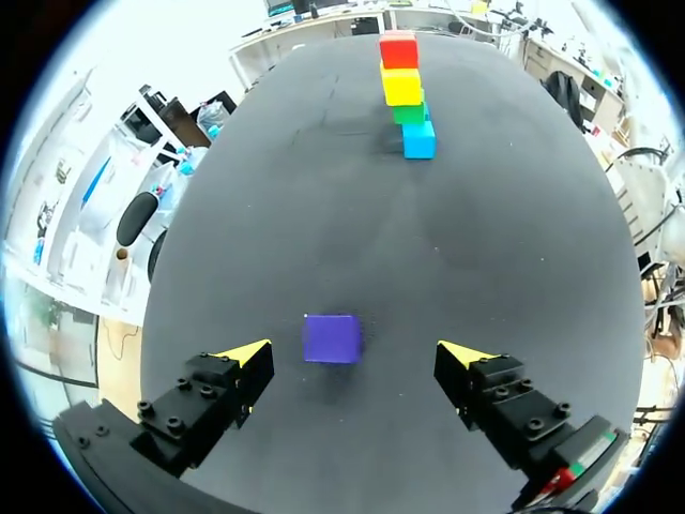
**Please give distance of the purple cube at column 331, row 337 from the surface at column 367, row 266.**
approximately 0.067 m

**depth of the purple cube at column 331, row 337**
approximately 0.131 m

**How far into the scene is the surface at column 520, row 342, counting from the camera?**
approximately 0.131 m

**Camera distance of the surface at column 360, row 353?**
approximately 0.152 m

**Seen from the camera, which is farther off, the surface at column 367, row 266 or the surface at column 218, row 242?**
the surface at column 218, row 242

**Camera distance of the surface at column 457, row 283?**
approximately 0.158 m

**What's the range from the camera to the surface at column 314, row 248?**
approximately 0.189 m

